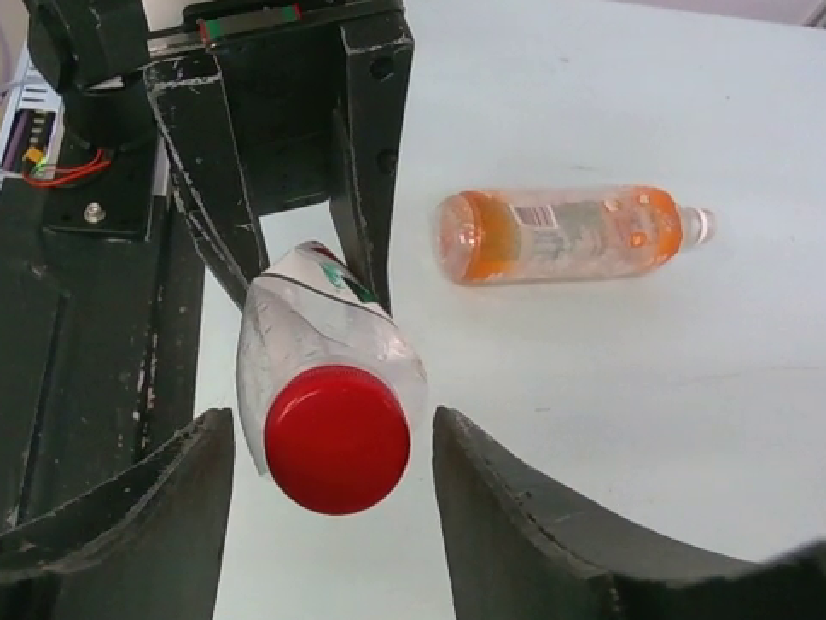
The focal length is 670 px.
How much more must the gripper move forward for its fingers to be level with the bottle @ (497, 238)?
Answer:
26.4 centimeters from the fingertips.
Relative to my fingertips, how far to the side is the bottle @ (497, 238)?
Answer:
11.1 centimeters right to line up with the bottle @ (497, 238).
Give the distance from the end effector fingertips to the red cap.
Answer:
0.8 centimeters in a straight line.
